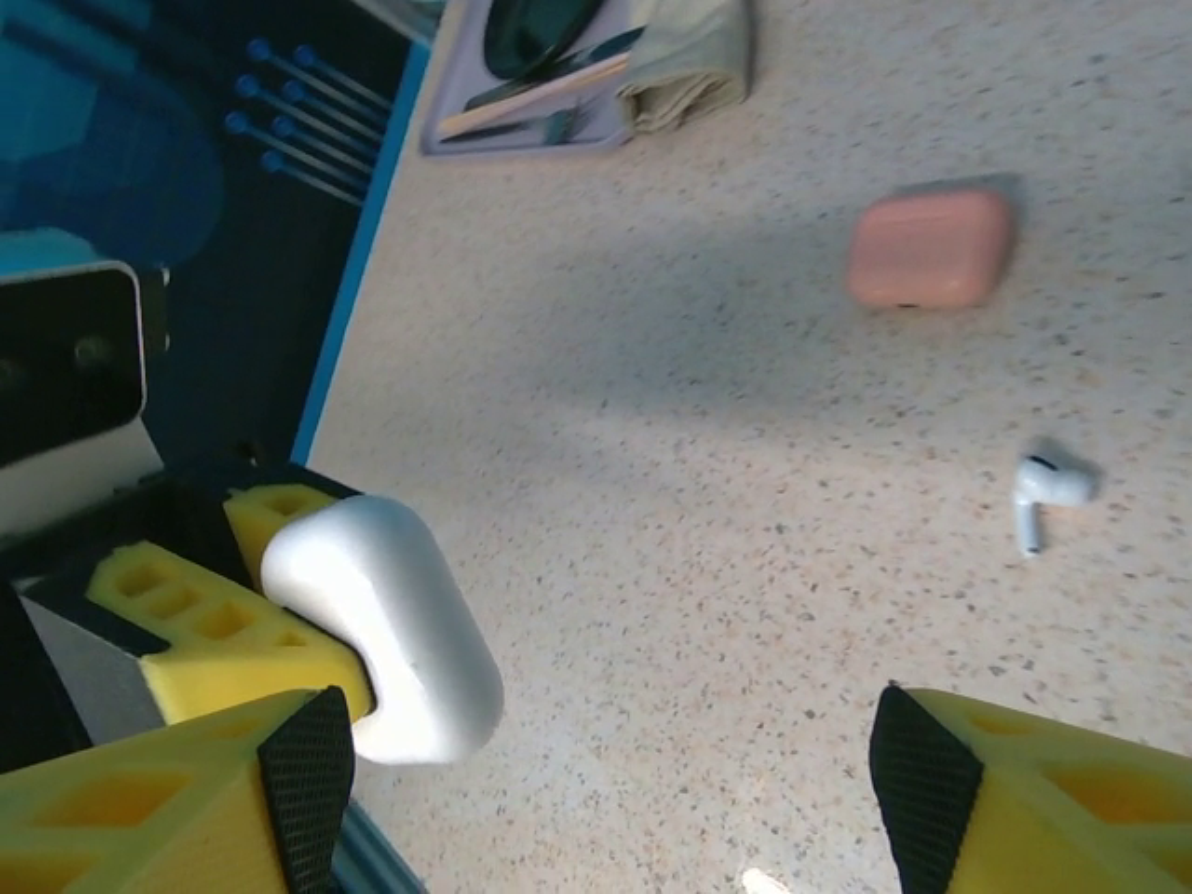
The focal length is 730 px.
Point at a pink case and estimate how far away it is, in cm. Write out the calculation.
Position in the image: (932, 246)
Edges: (852, 248), (1008, 248)
Size in pixels = 1008 - 852 = 156 px
Physical size: about 5.6 cm
Distance = focal length * physical size / size in pixels = 730 * 5.6 / 156 = 26.2 cm
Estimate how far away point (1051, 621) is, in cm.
22.9
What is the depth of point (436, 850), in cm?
41.9
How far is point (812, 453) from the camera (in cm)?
30.5
